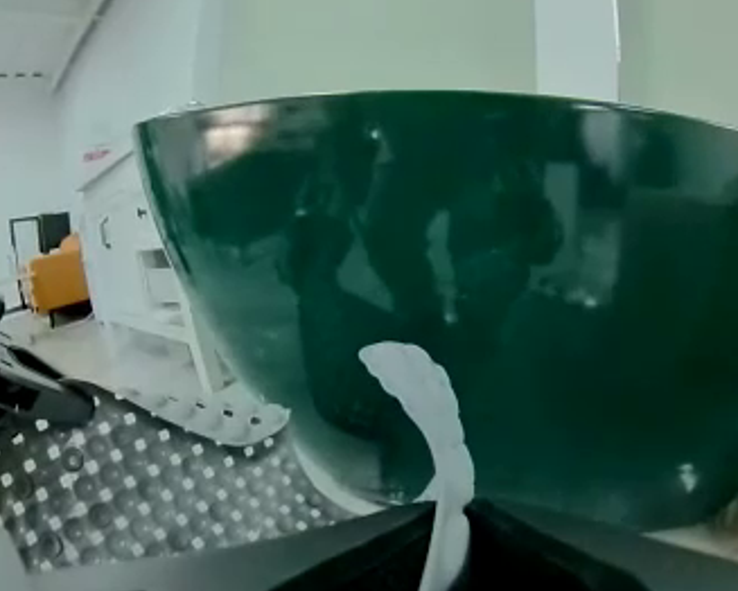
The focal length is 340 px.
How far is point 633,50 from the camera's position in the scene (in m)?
0.736

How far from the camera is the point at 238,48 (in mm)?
1660

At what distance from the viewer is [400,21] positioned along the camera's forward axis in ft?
3.789

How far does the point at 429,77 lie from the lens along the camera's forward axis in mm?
1130

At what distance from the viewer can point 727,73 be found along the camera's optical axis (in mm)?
572

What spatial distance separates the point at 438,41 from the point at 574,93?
57.5 centimetres

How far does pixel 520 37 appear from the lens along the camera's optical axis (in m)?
0.927

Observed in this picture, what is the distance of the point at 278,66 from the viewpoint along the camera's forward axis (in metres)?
1.514

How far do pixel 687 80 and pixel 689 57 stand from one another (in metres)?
0.081

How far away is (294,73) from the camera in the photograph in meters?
1.468

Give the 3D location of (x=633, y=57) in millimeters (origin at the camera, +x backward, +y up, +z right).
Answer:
(-740, 775, 749)

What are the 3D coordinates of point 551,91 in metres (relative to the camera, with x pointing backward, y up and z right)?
(-0.798, 0.593, 0.475)

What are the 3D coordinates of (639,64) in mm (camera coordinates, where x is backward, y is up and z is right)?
(-732, 751, 767)

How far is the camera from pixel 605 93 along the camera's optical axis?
0.713 m
